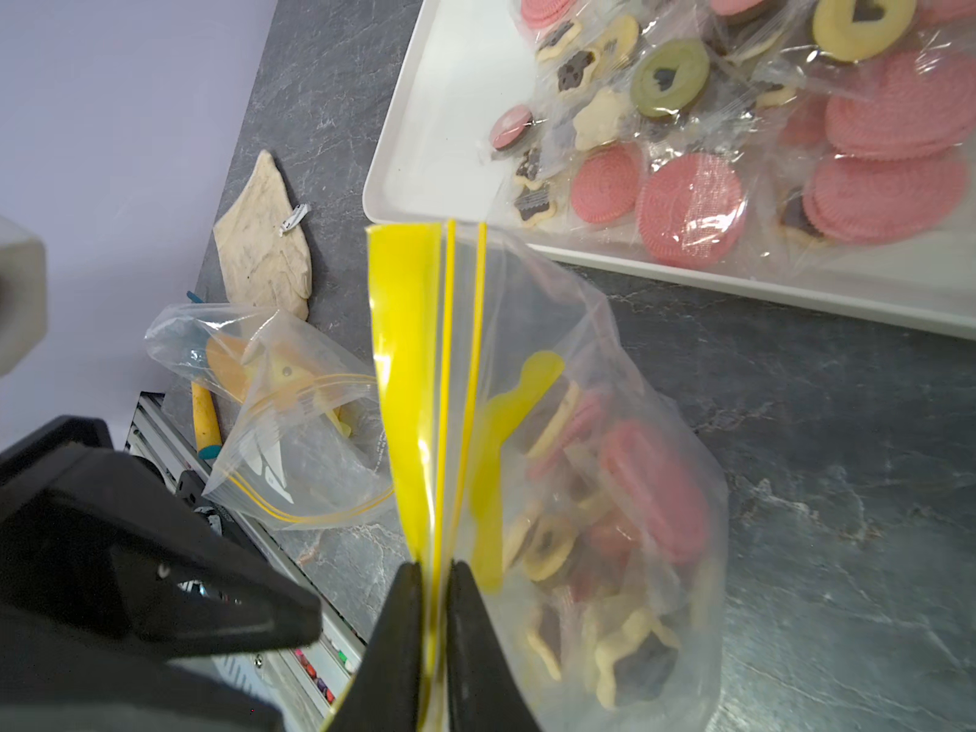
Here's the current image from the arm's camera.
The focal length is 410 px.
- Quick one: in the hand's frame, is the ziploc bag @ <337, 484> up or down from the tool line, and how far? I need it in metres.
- Down: 0.151 m.
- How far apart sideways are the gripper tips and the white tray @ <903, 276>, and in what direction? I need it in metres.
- Right: 0.185 m.
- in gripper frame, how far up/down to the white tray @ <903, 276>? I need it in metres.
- Up: 0.042 m.
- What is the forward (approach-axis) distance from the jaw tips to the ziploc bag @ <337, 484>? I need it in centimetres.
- 19.5 cm.
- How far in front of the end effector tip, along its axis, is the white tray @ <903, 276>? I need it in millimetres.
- 95 mm.
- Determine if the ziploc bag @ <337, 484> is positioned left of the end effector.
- Yep.
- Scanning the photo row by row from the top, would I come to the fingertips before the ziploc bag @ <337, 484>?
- Nope.
